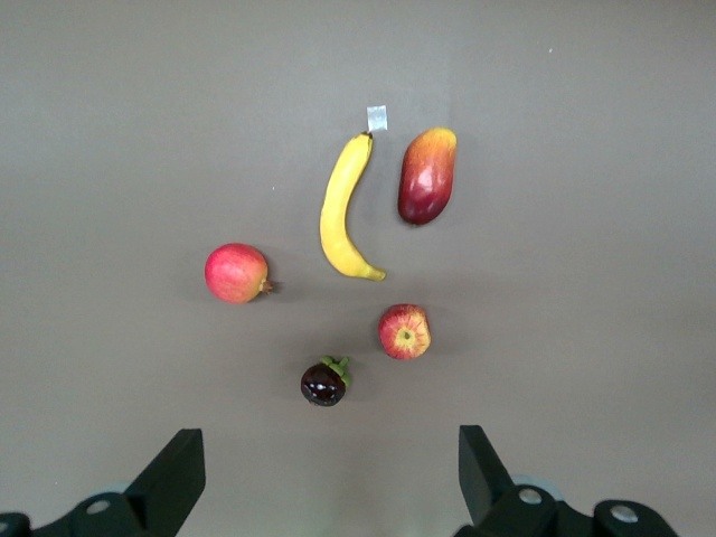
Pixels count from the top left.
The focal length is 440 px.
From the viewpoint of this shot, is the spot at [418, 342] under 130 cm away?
Yes
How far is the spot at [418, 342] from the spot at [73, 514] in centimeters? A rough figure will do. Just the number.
47
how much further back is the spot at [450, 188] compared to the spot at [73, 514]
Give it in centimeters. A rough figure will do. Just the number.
43
